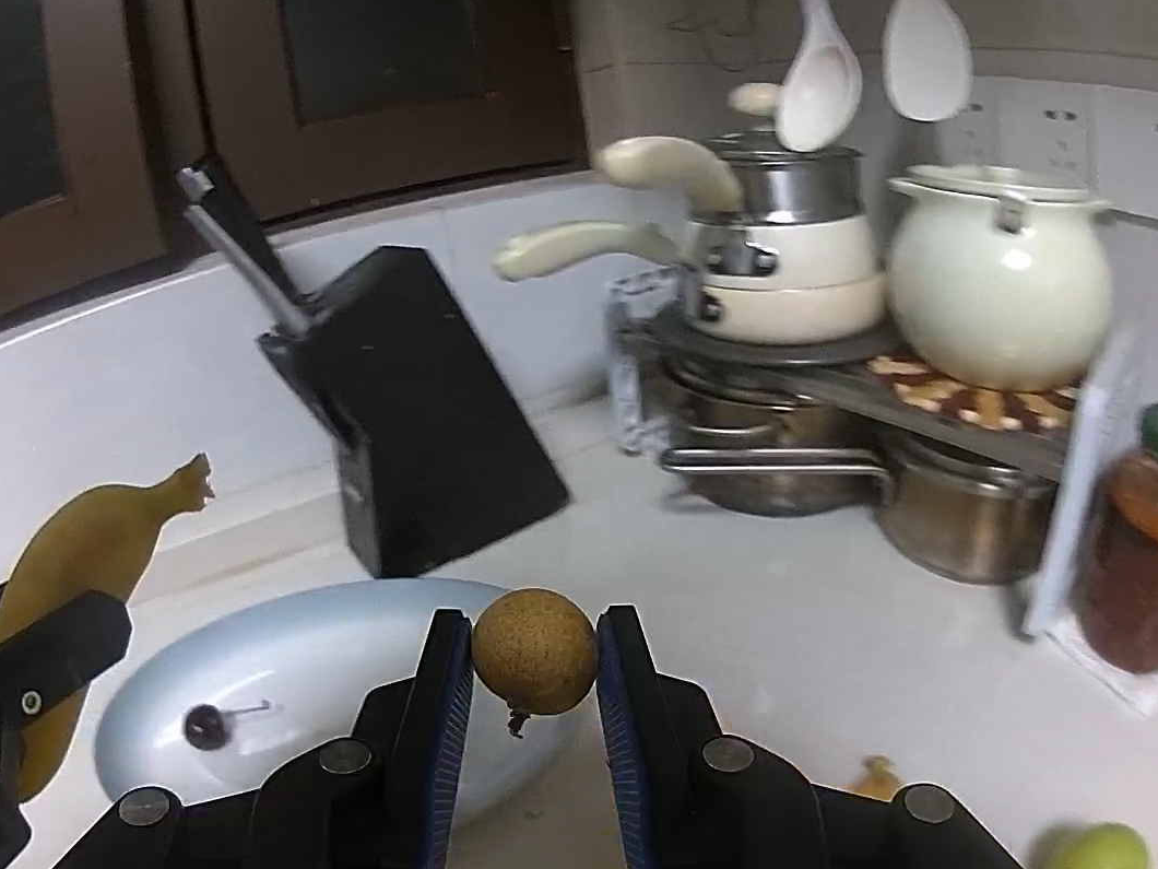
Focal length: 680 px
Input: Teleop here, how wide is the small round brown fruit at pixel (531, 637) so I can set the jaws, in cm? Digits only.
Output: 2.1
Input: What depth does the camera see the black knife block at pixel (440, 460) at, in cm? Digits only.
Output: 47.1
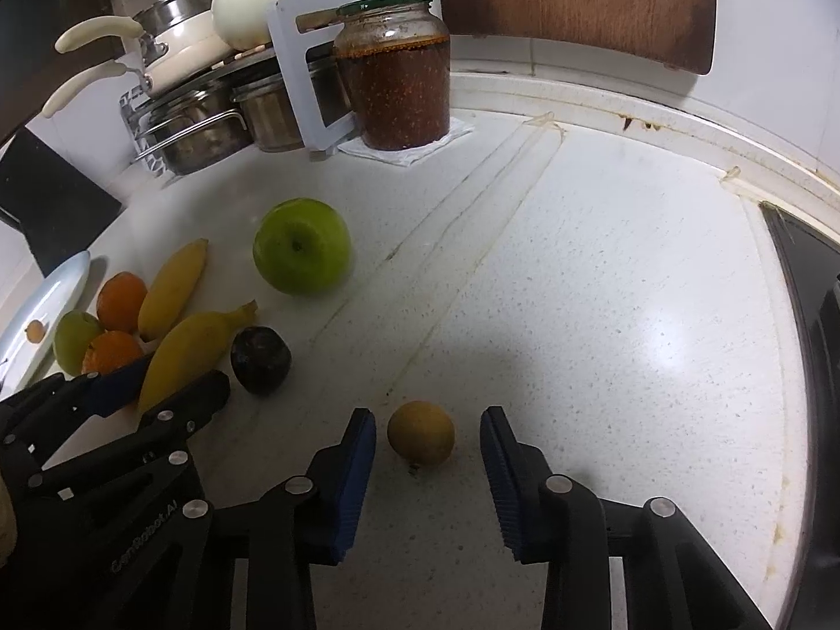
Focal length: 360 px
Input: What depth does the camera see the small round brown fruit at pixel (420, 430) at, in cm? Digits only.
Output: 11.5
